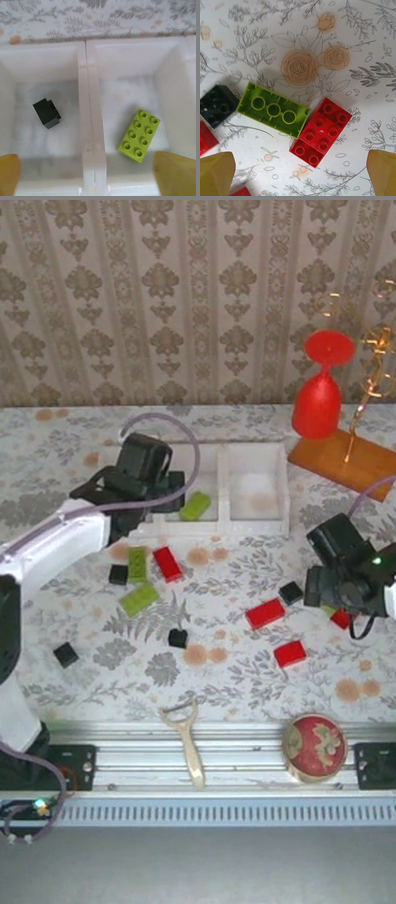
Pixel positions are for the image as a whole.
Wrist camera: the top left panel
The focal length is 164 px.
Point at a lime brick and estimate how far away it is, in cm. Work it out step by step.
Pixel: (139, 135)
Endpoints: (128, 156), (150, 114)
Size in the image = √((150 − 128)² + (156 − 114)²) = 47 px
Actual size ≈ 6.4 cm
Depth = focal length × actual size ÷ size in the image = 164 × 6.4 ÷ 47 = 22.3 cm
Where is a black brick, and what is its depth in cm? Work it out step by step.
Pixel: (47, 113)
Endpoints: (40, 100), (54, 125)
Size in the image = √((54 − 40)² + (125 − 100)²) = 29 px
Actual size ≈ 3.9 cm
Depth = focal length × actual size ÷ size in the image = 164 × 3.9 ÷ 29 = 22.1 cm
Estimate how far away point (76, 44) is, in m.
0.195
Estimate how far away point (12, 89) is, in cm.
24.2
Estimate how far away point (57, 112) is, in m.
0.218
